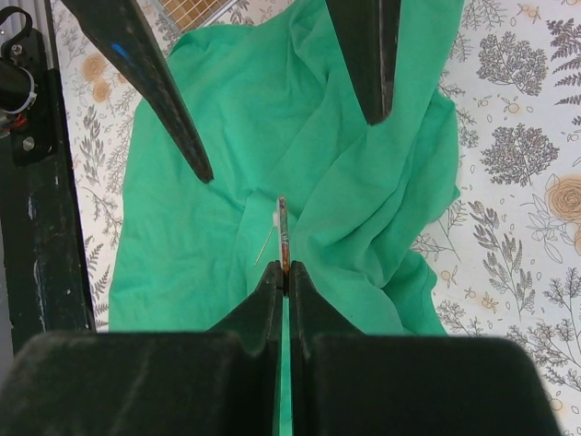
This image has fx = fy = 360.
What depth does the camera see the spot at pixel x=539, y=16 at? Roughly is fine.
The spot at pixel x=539, y=16 sits about 345 millimetres away.
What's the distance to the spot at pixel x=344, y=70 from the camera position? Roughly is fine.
It's roughly 370 millimetres from the lens.
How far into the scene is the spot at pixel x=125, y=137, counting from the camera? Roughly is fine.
About 457 millimetres from the camera.
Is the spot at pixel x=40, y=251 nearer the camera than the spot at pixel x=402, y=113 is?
No.
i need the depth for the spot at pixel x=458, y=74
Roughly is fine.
Around 358 millimetres.
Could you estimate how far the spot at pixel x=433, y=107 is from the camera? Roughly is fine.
350 millimetres or so.
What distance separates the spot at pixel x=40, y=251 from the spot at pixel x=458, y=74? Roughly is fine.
541 millimetres or so.
